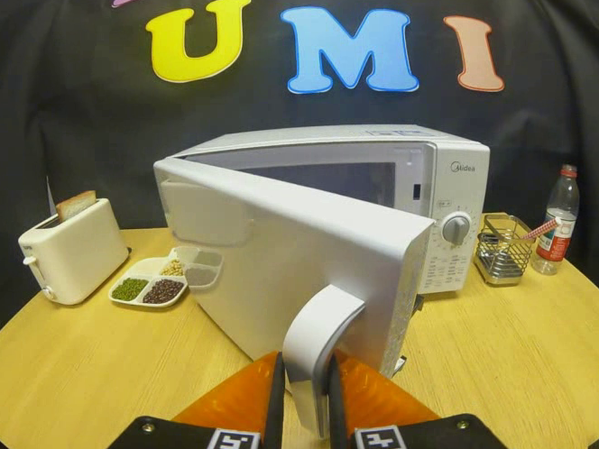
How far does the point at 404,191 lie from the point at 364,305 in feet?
0.793

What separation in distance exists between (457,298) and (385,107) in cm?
56.3

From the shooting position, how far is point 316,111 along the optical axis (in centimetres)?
70.2

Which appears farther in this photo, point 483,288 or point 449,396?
point 483,288

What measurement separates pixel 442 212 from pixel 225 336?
32.5 cm

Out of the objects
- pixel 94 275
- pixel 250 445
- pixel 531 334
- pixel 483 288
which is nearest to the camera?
pixel 250 445

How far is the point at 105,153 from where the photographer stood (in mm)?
736

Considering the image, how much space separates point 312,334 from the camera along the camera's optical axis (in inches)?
4.67

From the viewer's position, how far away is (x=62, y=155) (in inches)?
28.22

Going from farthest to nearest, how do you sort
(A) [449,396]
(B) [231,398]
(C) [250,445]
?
1. (A) [449,396]
2. (B) [231,398]
3. (C) [250,445]

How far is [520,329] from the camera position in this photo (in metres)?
0.277

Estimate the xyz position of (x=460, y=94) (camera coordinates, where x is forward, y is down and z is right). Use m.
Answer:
(0.638, -0.410, 0.429)

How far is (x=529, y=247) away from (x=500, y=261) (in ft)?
0.183

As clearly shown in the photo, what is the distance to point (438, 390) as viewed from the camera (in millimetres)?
228

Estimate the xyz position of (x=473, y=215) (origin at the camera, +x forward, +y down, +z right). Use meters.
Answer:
(0.321, -0.016, 0.215)

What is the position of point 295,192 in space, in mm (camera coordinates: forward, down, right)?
(161, -20, -2)

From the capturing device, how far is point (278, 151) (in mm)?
325

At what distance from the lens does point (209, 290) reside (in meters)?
0.305

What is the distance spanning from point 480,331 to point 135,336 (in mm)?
474

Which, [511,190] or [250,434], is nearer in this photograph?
[250,434]

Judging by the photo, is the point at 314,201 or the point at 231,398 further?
the point at 314,201

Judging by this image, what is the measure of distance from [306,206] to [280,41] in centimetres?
72.3

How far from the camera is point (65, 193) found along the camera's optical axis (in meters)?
0.771
